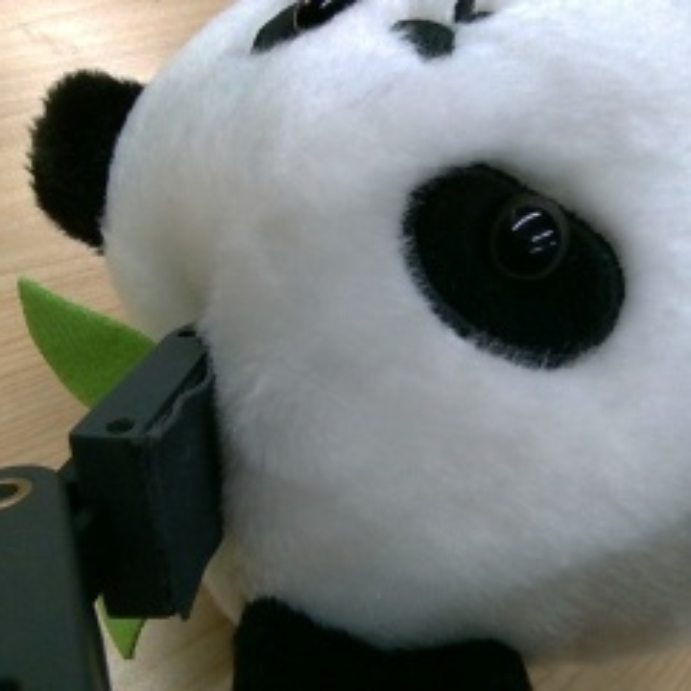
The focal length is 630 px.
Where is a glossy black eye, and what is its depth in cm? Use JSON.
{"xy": [516, 269], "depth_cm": 7.0}
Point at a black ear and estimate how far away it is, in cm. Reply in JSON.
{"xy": [87, 102], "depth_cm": 9.4}
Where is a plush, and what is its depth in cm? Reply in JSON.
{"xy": [464, 205], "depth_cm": 7.0}
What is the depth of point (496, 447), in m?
0.07
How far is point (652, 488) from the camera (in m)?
0.07
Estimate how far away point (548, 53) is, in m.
0.07
